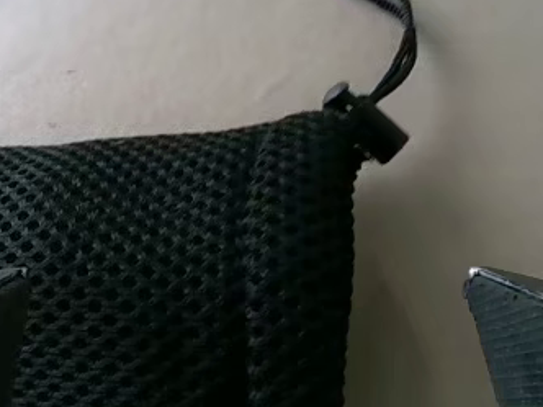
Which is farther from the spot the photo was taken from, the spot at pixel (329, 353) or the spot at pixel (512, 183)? spot at pixel (512, 183)
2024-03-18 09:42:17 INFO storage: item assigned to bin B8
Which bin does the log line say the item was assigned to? The item was assigned to bin B8.
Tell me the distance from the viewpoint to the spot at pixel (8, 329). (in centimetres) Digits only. 8.3
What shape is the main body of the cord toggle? Roughly cylindrical
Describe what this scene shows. A black mesh bag lies on a plain, pale surface, with a cord and a toggle at its upper right corner. The tips of a gripper's dark jaws show at the left and right edges of the photo.
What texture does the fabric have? Mesh with small holes
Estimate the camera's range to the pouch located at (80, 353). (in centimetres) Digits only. 11.6
